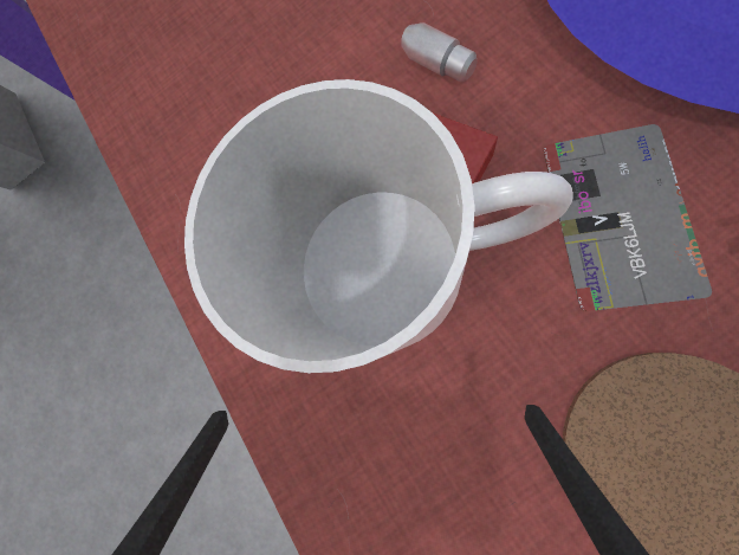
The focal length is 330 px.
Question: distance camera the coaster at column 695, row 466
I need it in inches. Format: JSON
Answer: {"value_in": 5.1}

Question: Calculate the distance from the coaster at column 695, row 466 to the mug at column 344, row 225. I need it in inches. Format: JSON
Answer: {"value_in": 7.3}

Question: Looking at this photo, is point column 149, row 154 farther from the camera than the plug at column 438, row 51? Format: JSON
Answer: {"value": true}

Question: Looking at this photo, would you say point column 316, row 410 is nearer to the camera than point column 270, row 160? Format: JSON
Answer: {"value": false}

